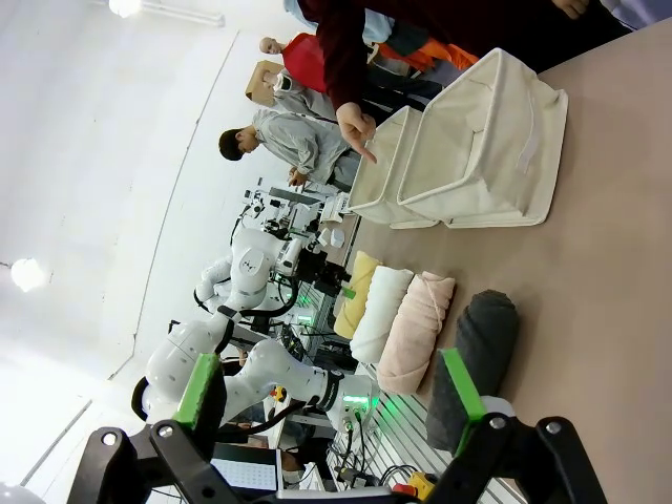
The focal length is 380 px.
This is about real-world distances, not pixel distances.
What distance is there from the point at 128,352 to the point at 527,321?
578.7 centimetres

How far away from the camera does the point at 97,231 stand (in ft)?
15.19

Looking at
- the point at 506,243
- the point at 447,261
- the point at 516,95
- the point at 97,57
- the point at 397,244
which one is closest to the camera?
the point at 516,95

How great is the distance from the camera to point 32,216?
4.12m

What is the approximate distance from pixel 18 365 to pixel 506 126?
551.2cm

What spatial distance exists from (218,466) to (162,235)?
4.43m

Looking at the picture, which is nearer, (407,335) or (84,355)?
(407,335)

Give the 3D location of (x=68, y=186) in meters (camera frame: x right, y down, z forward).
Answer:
(-3.751, -1.019, 4.328)

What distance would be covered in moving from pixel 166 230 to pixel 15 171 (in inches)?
99.56

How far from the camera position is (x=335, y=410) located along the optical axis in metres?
1.10

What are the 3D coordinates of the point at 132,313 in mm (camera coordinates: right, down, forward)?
(-2957, 782, 4935)

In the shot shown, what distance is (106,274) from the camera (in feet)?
15.62

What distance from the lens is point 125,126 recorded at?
454.2cm

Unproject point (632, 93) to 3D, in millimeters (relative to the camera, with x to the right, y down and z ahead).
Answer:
(365, -205, 336)

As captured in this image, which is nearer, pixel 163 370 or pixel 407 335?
pixel 407 335

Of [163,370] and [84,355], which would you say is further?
[84,355]

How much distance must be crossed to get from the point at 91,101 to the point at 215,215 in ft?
8.35

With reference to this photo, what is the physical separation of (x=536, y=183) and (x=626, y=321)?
9.32 inches

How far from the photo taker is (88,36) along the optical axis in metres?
3.98

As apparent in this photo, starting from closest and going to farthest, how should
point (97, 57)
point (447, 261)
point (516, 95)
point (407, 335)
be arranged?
point (516, 95), point (407, 335), point (447, 261), point (97, 57)

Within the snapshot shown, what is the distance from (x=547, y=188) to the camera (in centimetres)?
45.7

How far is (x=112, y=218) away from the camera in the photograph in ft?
15.40

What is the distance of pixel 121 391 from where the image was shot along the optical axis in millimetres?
4162
